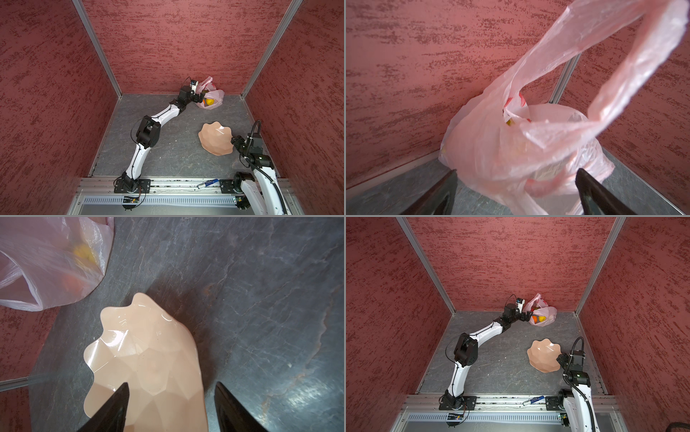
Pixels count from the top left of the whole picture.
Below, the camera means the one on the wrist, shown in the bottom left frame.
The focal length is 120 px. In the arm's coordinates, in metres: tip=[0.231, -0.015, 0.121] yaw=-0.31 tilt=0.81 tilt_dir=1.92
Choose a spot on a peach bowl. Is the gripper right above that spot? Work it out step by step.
Peach bowl: pixel (149, 346)
Spot straight below the gripper: (207, 365)
Gap right in the picture: about -0.111 m
Gap up in the picture: about 0.024 m
Picture right, in the arm's axes = (cos(yaw), sin(yaw)) = (cos(-0.31), sin(-0.31)) = (0.952, -0.305)
Picture up, in the arm's axes = (-sin(yaw), cos(yaw)) = (0.305, 0.952)
Move = gap right * picture right + gap up * picture up = -0.111 * (0.952, -0.305) + 0.024 * (0.305, 0.952) = (-0.098, 0.057) m
Target = tip + move = (0.231, -0.015) + (-0.098, 0.057) = (0.133, 0.042) m
Distance to move = sqrt((-0.098)^2 + 0.057^2) = 0.113 m
Lined up (within 0.02 m)? 0.113 >= 0.02, so no
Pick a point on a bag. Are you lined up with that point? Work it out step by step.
Bag: pixel (46, 263)
Spot straight below the gripper: (207, 365)
Gap right in the picture: about -0.257 m
Gap up in the picture: about 0.174 m
Picture right, in the arm's axes = (cos(yaw), sin(yaw)) = (cos(-0.31), sin(-0.31)) = (0.952, -0.305)
Picture up, in the arm's axes = (-sin(yaw), cos(yaw)) = (0.305, 0.952)
Move = gap right * picture right + gap up * picture up = -0.257 * (0.952, -0.305) + 0.174 * (0.305, 0.952) = (-0.192, 0.244) m
Target = tip + move = (0.231, -0.015) + (-0.192, 0.244) = (0.039, 0.229) m
Distance to move = sqrt((-0.192)^2 + 0.244^2) = 0.310 m
Lined up (within 0.02 m)? 0.310 >= 0.02, so no
